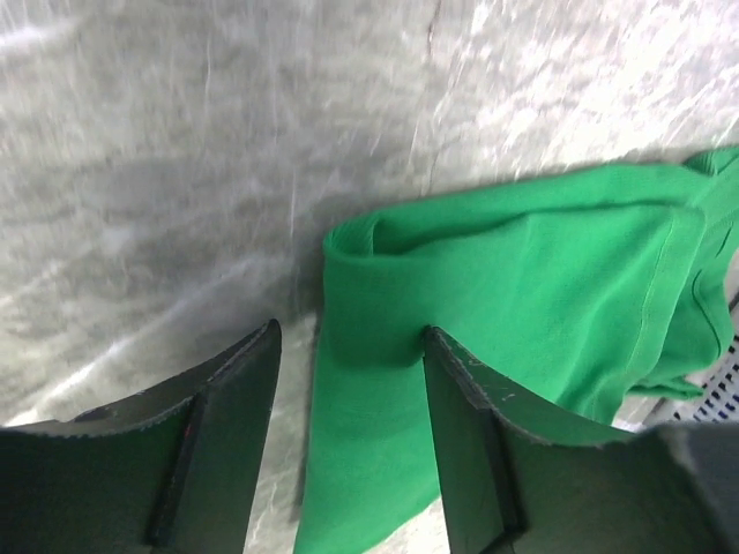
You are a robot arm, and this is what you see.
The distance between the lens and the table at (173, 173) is 0.110 m.
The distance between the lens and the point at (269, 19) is 0.102 m.
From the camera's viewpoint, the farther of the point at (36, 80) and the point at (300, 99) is the point at (300, 99).
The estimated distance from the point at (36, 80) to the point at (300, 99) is 0.056 m.
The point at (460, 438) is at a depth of 0.092 m.
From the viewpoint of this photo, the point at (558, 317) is 0.201 m away.
